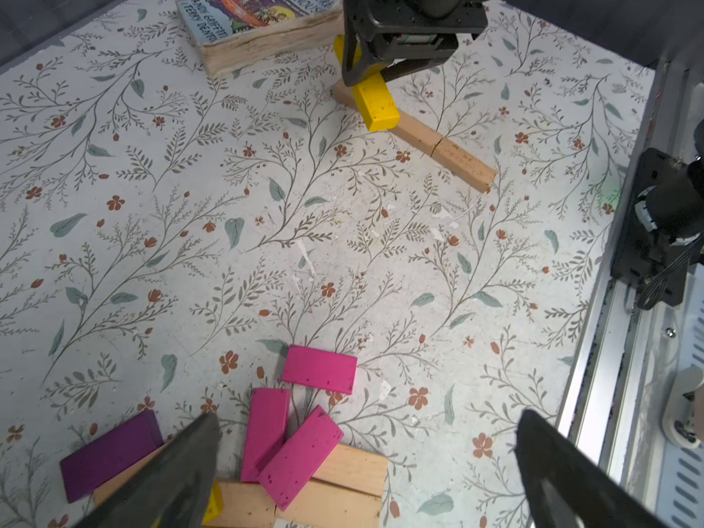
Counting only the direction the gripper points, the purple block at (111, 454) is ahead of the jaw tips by 7.7 cm.
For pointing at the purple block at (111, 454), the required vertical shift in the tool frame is down.
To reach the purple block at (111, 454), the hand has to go left.
